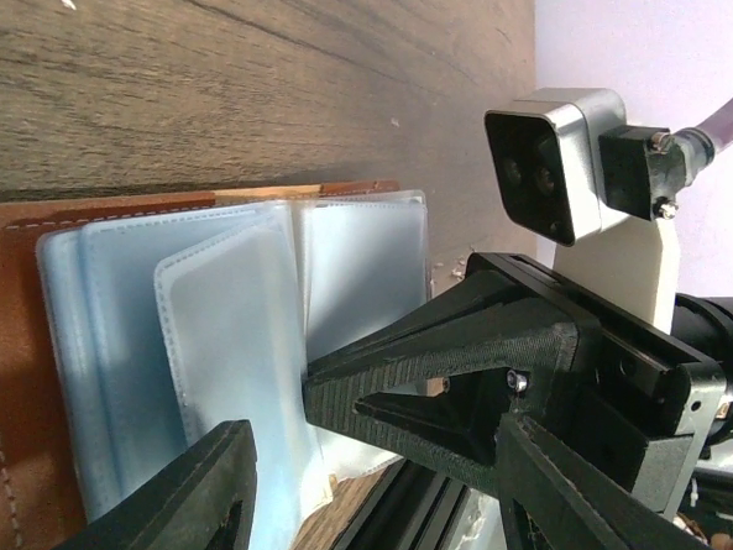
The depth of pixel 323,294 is 151 mm.
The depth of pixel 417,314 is 160 mm.
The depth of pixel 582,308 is 159 mm.
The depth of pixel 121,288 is 86 mm.
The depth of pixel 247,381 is 116 mm.
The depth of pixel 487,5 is 382 mm.
